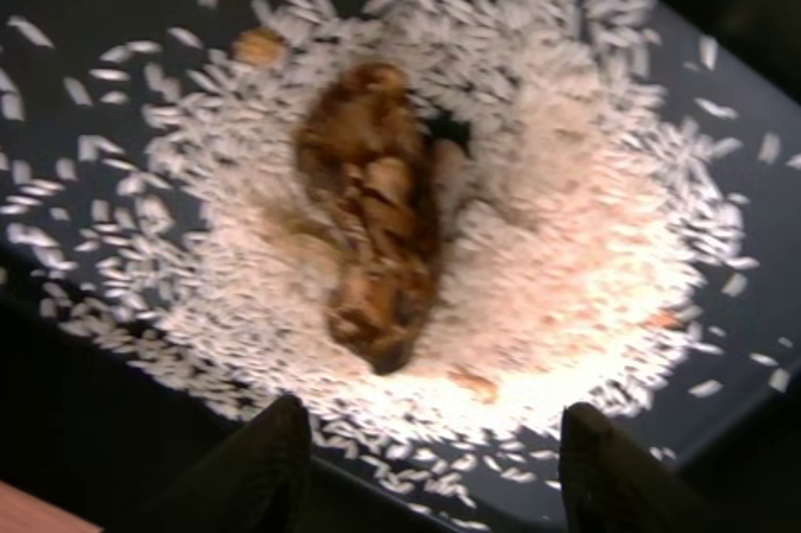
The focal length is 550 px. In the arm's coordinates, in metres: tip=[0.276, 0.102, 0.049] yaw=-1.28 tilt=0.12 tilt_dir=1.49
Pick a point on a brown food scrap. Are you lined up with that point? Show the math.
Brown food scrap: at (260, 44)
Where the gripper would land: (452, 298)
Offset right in the image ≈ -0.045 m
Offset up in the image ≈ 0.057 m
Image right, in the arm's axes = (cos(yaw), sin(yaw)) = (cos(-1.28), sin(-1.28)) = (0.287, -0.958)
Image up, in the arm's axes = (-sin(yaw), cos(yaw)) = (0.958, 0.287)
Move = offset right × image right + offset up × image up = -0.045 × (0.287, -0.958) + 0.057 × (0.958, 0.287) = (0.042, 0.059) m
Goal = tip + move = (0.276, 0.102) + (0.042, 0.059) = (0.318, 0.161) m
Distance to move = √(0.042² + 0.059²) = 0.072 m
Lined up (within 0.02 m)? 0.072 ≥ 0.02, so no
